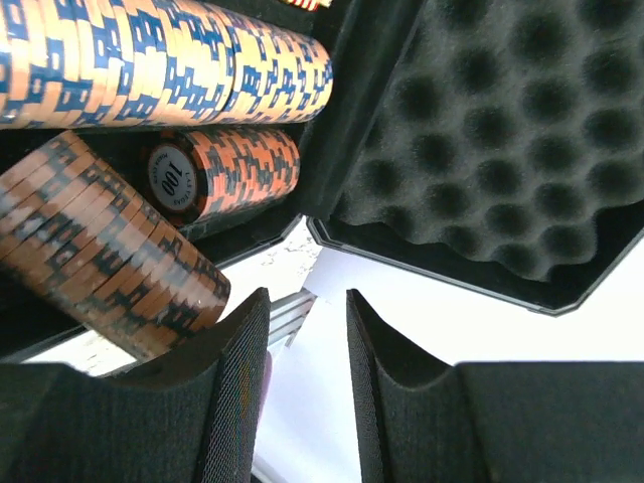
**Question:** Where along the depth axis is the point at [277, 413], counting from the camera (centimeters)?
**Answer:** about 58.7 centimeters

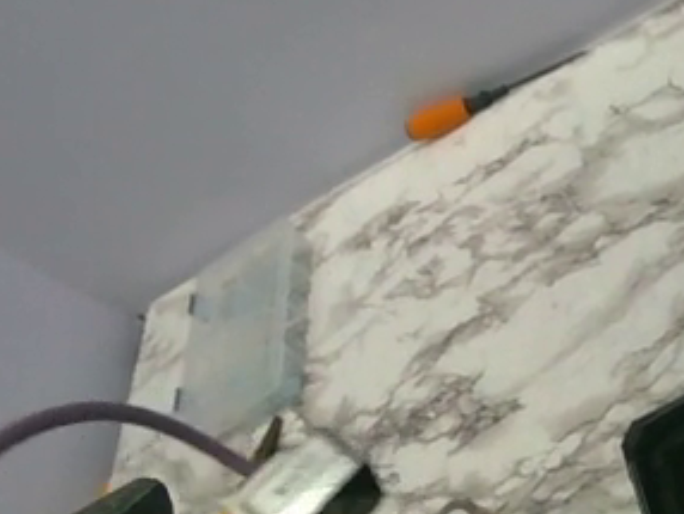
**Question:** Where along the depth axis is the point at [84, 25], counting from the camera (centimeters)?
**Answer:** about 88.1 centimeters

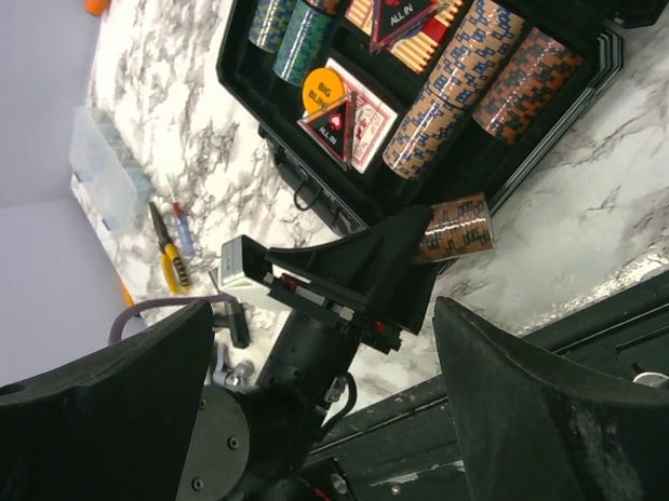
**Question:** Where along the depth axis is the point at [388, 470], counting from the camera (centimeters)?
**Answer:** about 52.3 centimeters

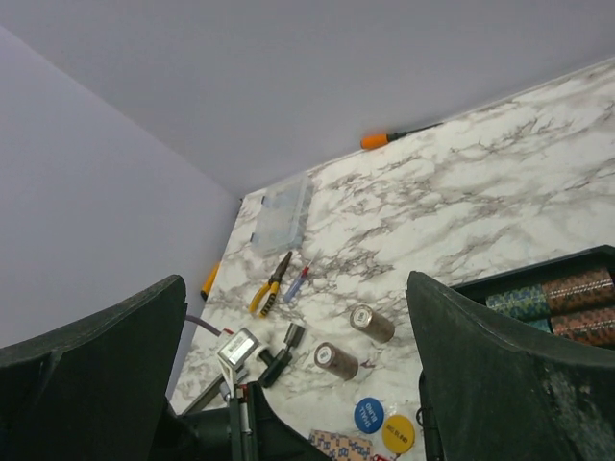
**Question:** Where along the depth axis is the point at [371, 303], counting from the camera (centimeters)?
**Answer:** about 65.3 centimeters

